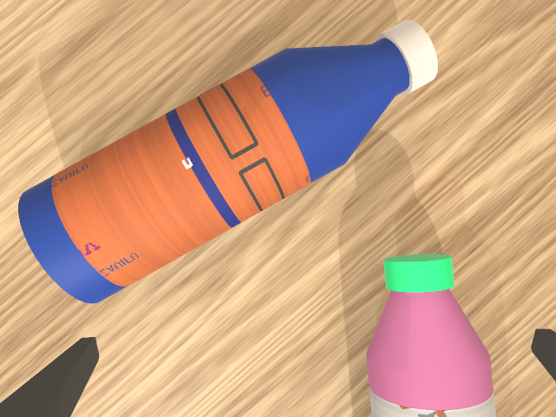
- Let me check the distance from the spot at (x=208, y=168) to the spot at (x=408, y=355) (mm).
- 112 mm
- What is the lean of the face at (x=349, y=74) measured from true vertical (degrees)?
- 66°
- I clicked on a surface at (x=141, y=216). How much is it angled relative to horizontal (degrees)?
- 19°
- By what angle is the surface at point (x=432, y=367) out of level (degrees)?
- 29°
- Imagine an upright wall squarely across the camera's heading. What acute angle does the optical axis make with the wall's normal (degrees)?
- 88°
